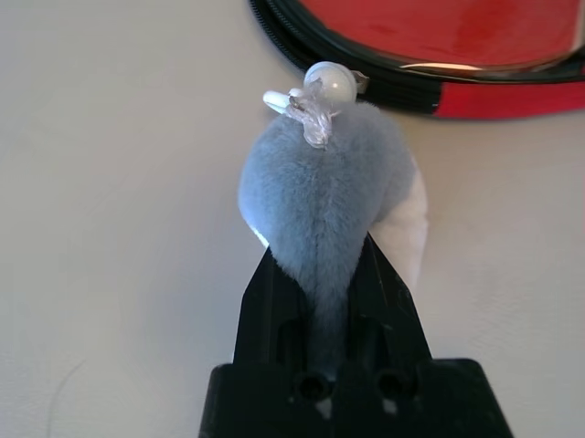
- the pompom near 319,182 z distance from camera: 101 mm
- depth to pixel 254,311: 84 mm
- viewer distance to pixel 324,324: 91 mm
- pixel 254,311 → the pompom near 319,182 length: 40 mm
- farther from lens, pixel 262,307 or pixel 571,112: pixel 571,112
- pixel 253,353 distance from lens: 73 mm
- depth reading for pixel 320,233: 96 mm
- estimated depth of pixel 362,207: 102 mm
